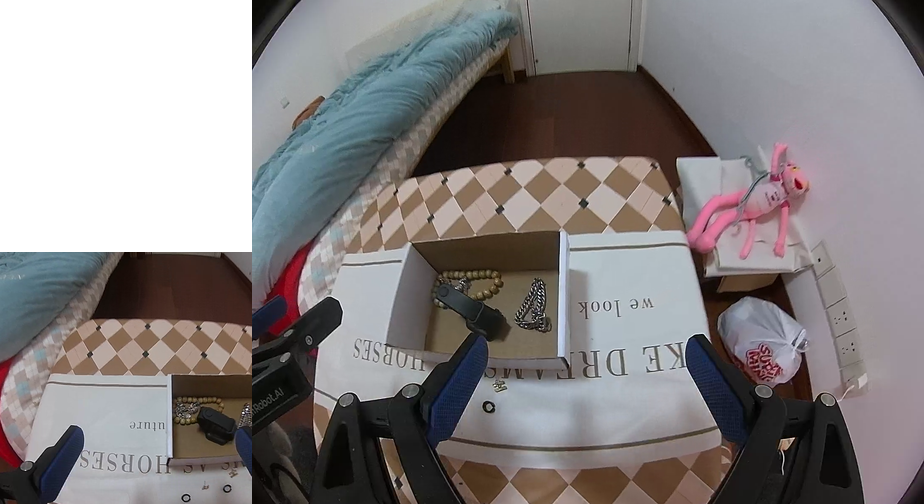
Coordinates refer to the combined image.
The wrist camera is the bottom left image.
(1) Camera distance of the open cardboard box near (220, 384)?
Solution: 10.2 inches
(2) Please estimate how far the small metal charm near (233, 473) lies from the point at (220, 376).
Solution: 6.1 inches
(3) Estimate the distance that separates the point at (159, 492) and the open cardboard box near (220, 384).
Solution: 7.5 inches
